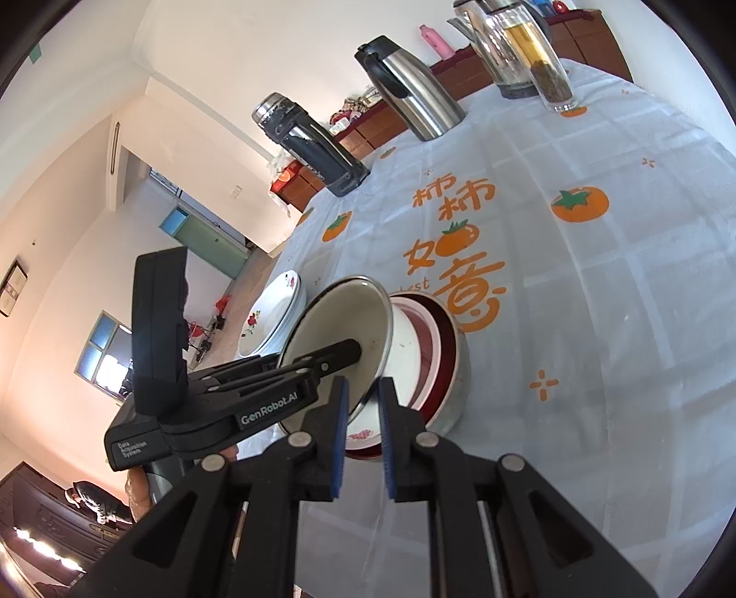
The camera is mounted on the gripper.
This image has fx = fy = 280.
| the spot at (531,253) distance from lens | 21.5 centimeters. |
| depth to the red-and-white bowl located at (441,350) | 15.8 centimeters. |
